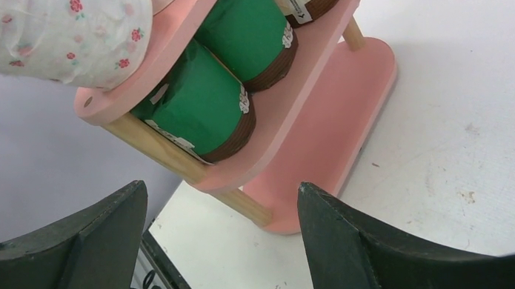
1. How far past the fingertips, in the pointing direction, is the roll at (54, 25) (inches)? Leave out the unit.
4.6
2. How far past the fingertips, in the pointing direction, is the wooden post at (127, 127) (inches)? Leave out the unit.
6.0
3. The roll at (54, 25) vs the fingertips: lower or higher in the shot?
higher
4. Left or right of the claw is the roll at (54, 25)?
left
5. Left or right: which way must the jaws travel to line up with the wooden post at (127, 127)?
left
